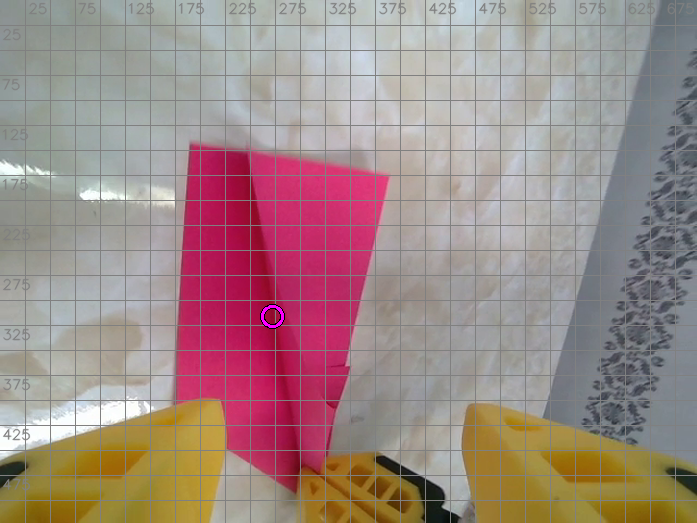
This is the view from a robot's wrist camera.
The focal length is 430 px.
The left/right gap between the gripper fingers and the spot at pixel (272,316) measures 31 millimeters to the left.
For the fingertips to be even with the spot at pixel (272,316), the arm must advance 87 millimeters.
